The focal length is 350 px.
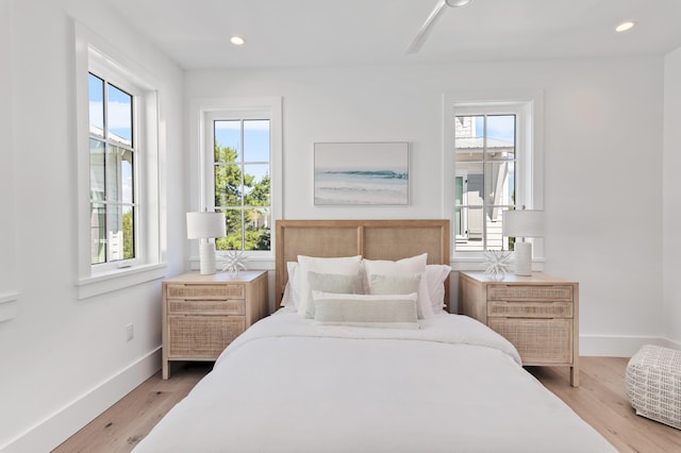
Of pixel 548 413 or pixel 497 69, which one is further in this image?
pixel 497 69

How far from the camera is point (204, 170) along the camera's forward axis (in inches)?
130

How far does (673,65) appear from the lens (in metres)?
2.92

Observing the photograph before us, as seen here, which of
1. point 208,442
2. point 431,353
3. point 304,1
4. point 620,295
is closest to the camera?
point 208,442

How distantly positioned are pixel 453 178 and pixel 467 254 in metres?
0.71

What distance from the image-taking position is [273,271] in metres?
3.21

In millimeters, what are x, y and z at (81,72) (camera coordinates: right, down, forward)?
(-1508, -895, 2021)

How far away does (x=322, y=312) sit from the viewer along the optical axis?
87.3 inches

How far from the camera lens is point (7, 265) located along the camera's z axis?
5.21ft

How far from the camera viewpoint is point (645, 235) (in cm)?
302

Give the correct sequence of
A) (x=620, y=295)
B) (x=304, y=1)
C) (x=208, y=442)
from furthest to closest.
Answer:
1. (x=620, y=295)
2. (x=304, y=1)
3. (x=208, y=442)

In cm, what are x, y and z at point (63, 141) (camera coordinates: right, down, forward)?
(-153, -47, 192)

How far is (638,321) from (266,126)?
12.4 feet

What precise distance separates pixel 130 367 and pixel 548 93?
403 centimetres

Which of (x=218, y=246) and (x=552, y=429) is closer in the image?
(x=552, y=429)

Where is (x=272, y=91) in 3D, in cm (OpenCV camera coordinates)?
(-62, -123, 317)

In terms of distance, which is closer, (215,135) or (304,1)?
(304,1)

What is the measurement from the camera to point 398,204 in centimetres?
312

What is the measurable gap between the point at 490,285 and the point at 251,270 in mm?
2012

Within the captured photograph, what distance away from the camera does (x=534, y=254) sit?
10.1ft

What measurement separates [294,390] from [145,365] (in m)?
1.88

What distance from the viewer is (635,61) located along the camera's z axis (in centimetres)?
301

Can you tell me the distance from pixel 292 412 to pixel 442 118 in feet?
8.95
